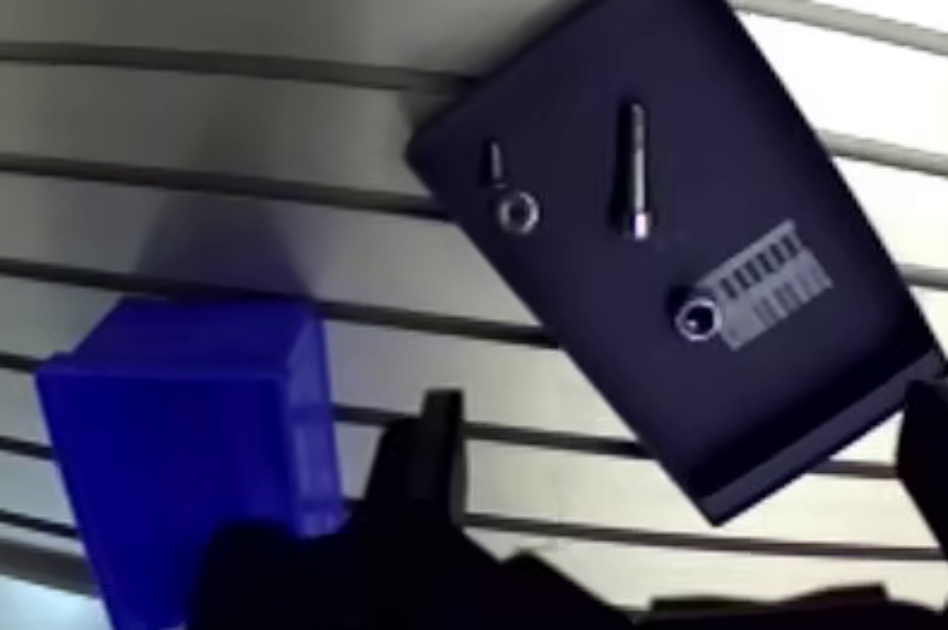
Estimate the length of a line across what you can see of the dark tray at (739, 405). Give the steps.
Physical span ~ 13.1 cm
Opposite edges: (562, 341), (822, 146)
Span in pixels = sqrt((822 - 562)**2 + (341 - 146)**2) = 325 px
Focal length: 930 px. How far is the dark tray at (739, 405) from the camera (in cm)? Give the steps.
Depth = focal length * physical span / span in pixels = 930 * 13.1 / 325 = 37.5 cm
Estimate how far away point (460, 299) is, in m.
0.380
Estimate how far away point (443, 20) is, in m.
0.334
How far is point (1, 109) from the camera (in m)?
0.345
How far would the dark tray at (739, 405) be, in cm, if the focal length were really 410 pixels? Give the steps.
Depth = focal length * physical span / span in pixels = 410 * 13.1 / 325 = 16.5 cm
